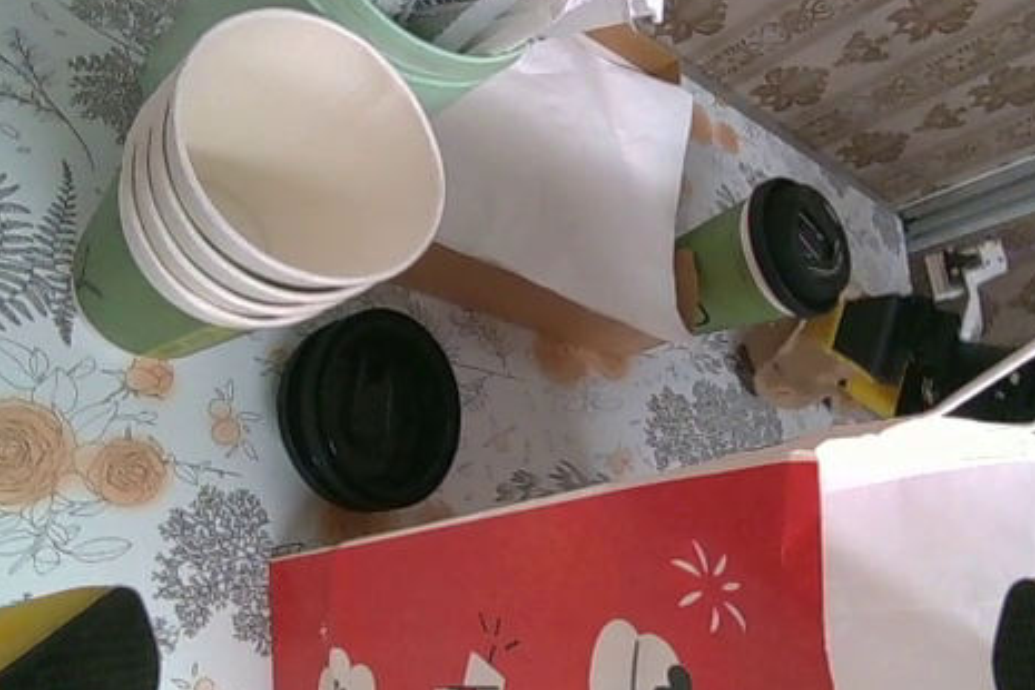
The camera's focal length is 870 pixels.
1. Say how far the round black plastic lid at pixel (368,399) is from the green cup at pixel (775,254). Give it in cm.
roughly 24.8 centimetres
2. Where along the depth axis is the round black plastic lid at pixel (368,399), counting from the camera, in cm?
It's roughly 40.0 centimetres from the lens.
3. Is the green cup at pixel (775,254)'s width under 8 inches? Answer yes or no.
Yes.
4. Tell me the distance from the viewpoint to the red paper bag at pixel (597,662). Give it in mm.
That's 233 millimetres.
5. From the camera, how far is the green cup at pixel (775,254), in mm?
Looks like 502 millimetres.
